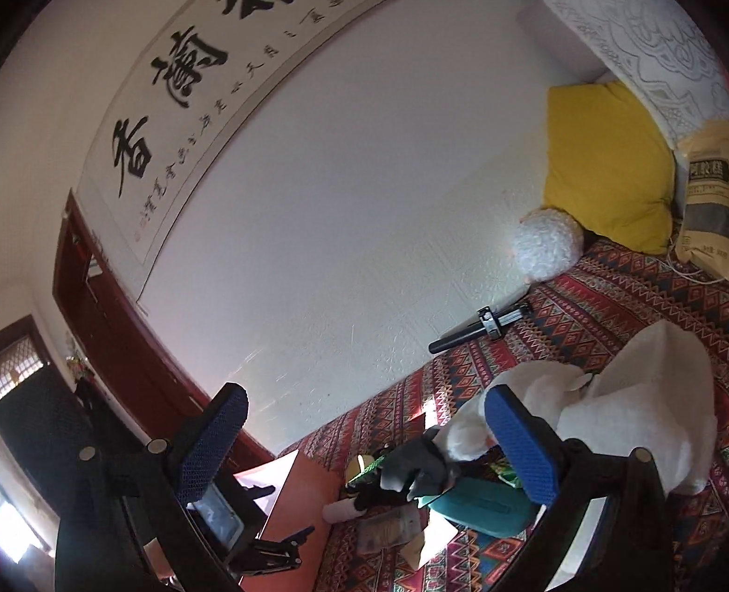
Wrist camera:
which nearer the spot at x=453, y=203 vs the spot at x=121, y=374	The spot at x=453, y=203.
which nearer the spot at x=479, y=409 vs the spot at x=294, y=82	The spot at x=479, y=409.
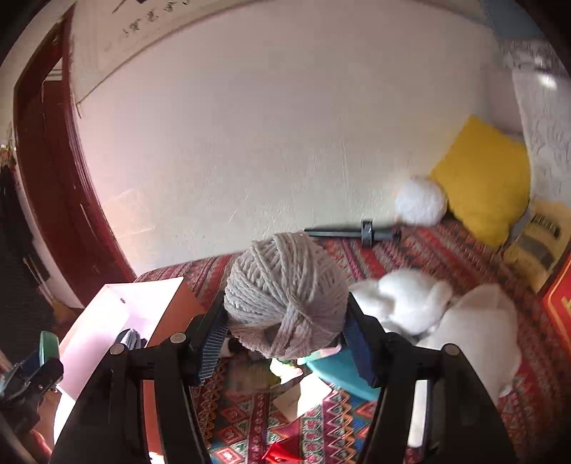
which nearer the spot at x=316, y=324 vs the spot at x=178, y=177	The spot at x=316, y=324.
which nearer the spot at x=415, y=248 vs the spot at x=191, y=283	The spot at x=415, y=248.
